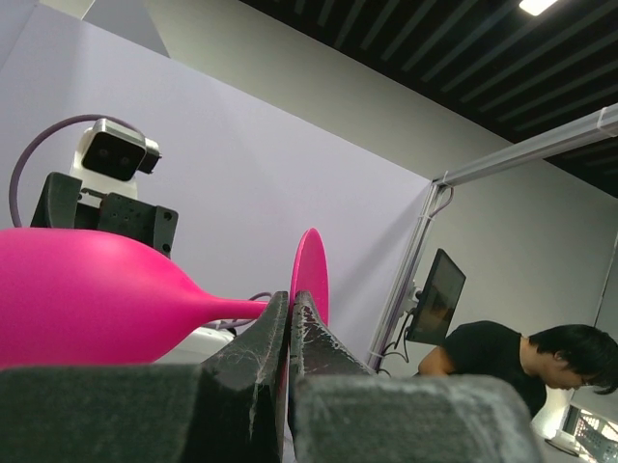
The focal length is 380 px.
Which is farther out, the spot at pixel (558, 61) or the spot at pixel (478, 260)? spot at pixel (478, 260)
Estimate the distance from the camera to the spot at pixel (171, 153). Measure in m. 0.85
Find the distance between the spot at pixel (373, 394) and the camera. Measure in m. 0.03
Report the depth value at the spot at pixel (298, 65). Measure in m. 2.27
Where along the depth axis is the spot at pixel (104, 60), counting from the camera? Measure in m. 0.83
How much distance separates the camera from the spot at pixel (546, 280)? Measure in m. 2.51
